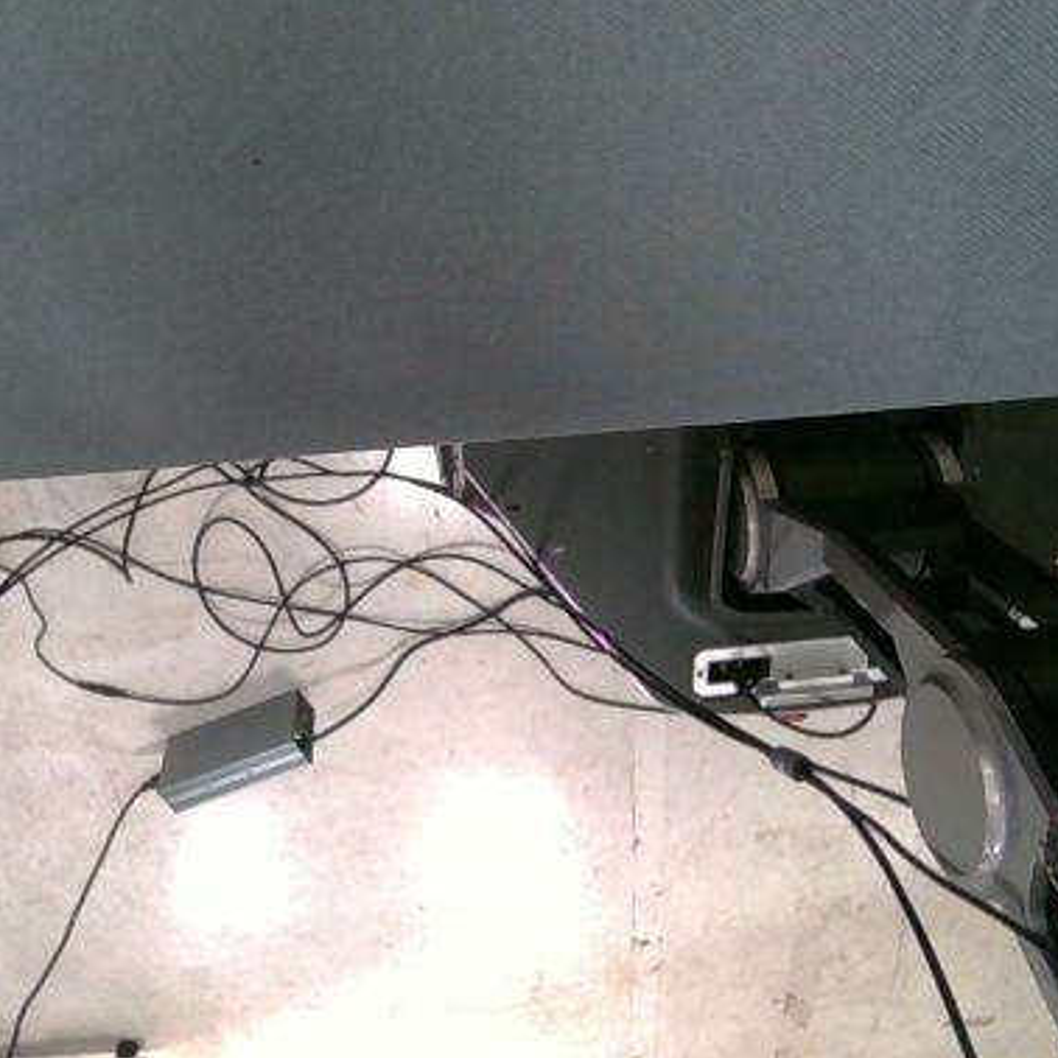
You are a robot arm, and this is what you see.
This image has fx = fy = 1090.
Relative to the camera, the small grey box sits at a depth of 5 ft.
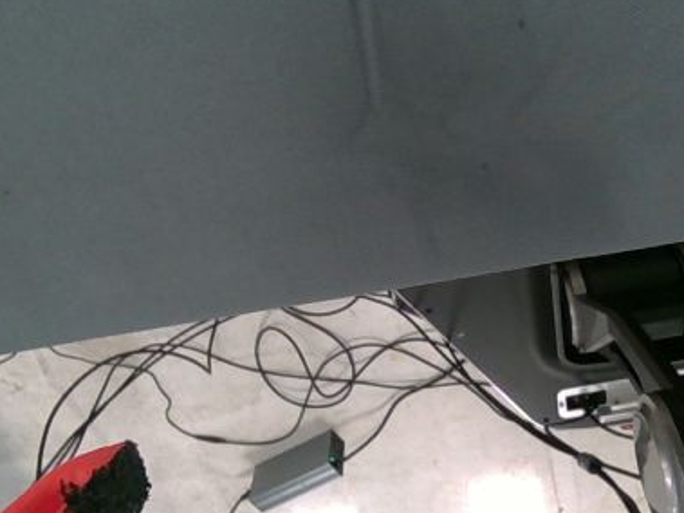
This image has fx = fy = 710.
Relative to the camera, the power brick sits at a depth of 5 ft.
